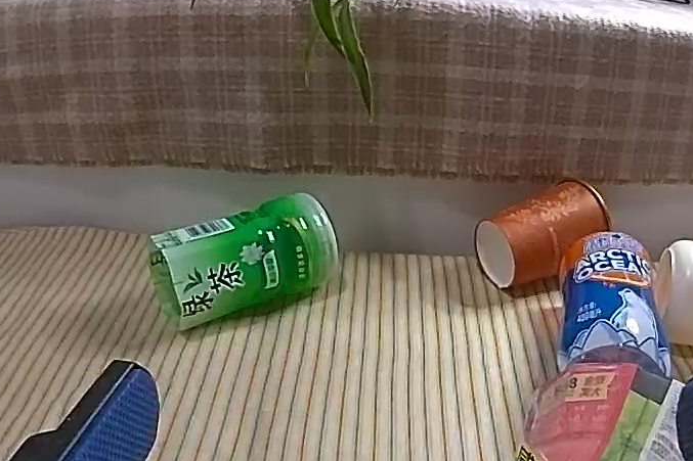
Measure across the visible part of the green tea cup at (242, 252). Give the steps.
Real span ~ 6.8 cm
Opposite edges: (231, 214), (261, 311)
Apparent span = sqrt((261 - 231)**2 + (311 - 214)**2) = 102 px
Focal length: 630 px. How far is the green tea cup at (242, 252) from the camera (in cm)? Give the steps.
Depth = focal length * real span / apparent span = 630 * 6.8 / 102 = 42.0 cm
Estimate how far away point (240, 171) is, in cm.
47.1
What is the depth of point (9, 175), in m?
0.458
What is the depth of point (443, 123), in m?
0.469
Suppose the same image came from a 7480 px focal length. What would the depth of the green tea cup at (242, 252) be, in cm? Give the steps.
Depth = focal length * real span / apparent span = 7480 * 6.8 / 102 = 498.7 cm
